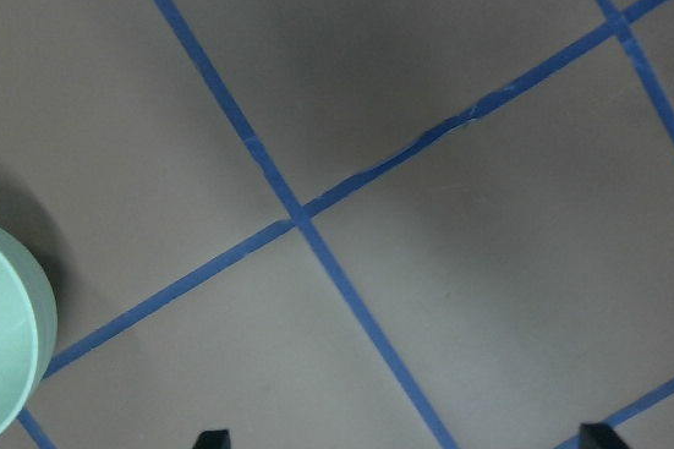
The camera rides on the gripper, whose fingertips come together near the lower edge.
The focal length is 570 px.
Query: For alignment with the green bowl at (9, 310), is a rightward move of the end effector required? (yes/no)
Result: no
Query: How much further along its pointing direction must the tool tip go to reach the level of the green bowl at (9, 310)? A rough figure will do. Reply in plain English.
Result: 21 cm in the pointing direction.
